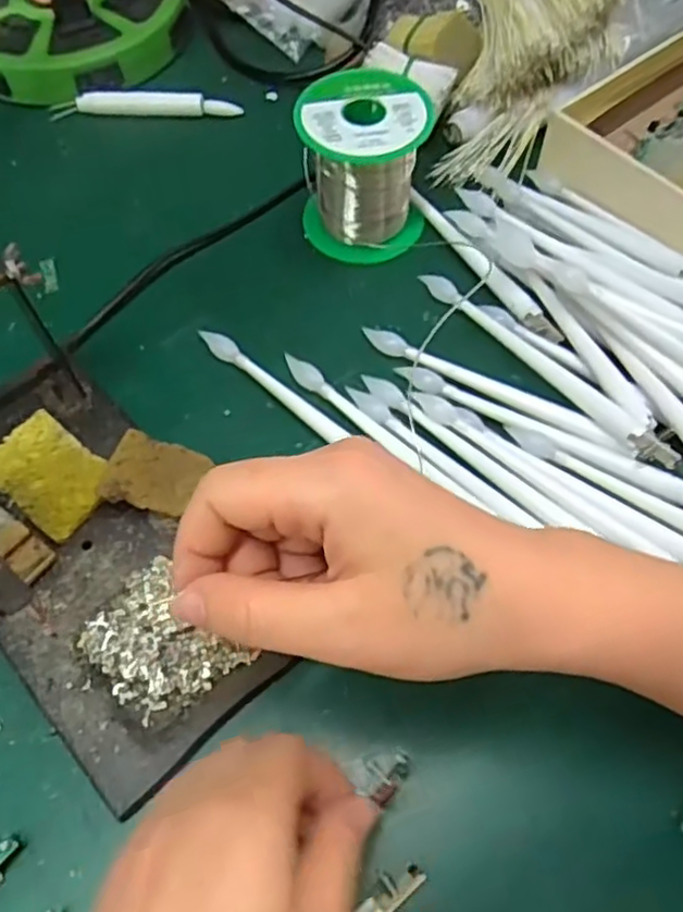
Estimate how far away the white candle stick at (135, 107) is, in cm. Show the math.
Endpoints: (49, 109), (240, 107)
True size ≈ 12.2 cm
Apparent size = √((240 − 49)² + (109 − 107)²) = 191 px
Focal length ≈ 720 px
Distance from the camera = focal length × true size / apparent size = 720 × 12.2 / 191 = 46.0 cm
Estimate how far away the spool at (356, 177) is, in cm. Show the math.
Endpoints: (363, 67), (363, 264)
True size ≈ 10.6 cm
Apparent size = 264 − 67 = 197 px
Distance from the camera = focal length × true size / apparent size = 720 × 10.6 / 197 = 38.7 cm
